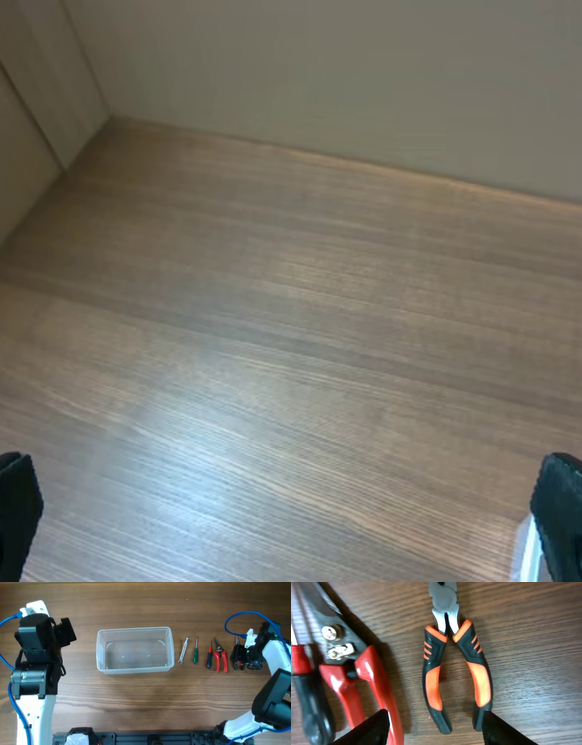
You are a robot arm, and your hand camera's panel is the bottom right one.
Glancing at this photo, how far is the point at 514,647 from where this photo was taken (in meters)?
0.12

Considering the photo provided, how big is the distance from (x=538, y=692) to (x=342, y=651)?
6.44 inches

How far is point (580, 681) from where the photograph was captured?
0.12 metres

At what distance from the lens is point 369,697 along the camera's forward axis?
5.39 inches

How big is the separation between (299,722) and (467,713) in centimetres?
17.2

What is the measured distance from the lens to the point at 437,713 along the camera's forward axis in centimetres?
11.7

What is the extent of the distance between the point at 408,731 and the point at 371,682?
0.213 ft

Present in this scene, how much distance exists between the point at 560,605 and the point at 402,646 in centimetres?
12.1

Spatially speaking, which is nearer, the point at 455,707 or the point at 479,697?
the point at 479,697

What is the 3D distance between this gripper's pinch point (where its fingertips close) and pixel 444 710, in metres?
0.03

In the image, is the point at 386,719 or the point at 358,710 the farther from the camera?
the point at 358,710

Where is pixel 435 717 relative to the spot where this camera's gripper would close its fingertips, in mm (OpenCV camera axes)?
(0, 9, 25)

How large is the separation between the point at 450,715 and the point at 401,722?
0.05m

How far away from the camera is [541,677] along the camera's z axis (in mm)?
120

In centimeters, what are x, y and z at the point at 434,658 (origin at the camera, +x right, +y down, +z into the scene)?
(0.0, -0.4, 10.5)

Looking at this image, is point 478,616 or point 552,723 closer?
point 478,616

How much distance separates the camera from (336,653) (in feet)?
0.38

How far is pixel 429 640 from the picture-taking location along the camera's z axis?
10.2 cm

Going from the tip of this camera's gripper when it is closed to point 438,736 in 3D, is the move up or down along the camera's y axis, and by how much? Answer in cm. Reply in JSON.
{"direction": "down", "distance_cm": 3.7}

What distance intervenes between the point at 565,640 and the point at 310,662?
20.6 cm

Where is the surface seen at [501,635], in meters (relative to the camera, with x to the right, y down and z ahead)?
(0.051, -0.022, 0.113)

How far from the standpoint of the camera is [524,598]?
105 mm

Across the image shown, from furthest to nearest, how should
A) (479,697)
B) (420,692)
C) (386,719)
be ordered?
(420,692) > (479,697) > (386,719)

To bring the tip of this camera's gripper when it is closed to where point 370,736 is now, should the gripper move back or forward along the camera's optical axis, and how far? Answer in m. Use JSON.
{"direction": "back", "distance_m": 0.025}

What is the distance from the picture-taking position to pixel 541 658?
0.12m

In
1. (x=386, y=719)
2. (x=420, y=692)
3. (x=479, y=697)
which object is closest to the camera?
(x=386, y=719)

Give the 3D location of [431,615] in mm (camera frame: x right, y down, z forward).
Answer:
(-3, -37, 113)
